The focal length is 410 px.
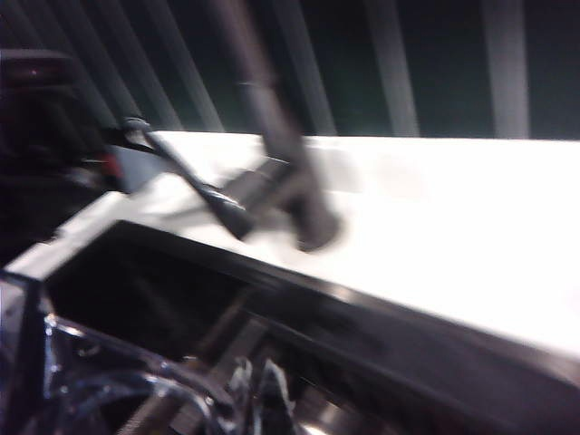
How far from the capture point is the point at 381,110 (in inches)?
13.19

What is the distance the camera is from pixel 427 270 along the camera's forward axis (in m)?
0.293

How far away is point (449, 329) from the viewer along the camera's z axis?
0.797 ft

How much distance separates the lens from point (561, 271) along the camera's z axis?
25.8 cm

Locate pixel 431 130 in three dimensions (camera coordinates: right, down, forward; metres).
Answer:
(0.106, -0.067, 0.320)

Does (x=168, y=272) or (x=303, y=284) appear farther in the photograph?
(x=168, y=272)

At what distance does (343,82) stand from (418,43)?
0.232ft

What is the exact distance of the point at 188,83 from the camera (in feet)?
1.480

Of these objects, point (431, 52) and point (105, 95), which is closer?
point (431, 52)

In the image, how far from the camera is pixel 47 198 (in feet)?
0.925

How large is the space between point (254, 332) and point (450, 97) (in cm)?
22.1

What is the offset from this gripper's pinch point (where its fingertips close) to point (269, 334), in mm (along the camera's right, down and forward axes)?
(-10, 48, 202)

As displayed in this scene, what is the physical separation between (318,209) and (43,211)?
19.9cm

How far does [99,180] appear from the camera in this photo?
1.196 ft

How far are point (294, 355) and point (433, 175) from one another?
17.6 cm

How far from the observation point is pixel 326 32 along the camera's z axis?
0.320m

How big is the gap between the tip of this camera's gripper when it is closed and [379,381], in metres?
0.171

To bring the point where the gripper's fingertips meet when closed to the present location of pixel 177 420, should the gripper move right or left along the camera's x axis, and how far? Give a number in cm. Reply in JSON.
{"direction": "left", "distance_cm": 6.6}

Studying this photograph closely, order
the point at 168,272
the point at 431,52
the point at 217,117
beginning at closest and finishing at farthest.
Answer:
the point at 431,52
the point at 168,272
the point at 217,117

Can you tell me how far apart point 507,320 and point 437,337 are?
43mm

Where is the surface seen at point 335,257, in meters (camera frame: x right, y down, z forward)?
(0.033, 0.034, 0.333)

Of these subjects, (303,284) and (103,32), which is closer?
(303,284)

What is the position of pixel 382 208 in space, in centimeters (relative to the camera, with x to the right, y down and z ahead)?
(7.8, -0.7, 36.6)

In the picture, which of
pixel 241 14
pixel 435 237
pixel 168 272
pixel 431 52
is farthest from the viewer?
pixel 168 272

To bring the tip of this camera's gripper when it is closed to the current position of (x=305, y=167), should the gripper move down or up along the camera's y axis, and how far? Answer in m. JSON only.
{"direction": "up", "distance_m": 0.075}

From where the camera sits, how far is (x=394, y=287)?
0.289 m

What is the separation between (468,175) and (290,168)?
0.134 meters
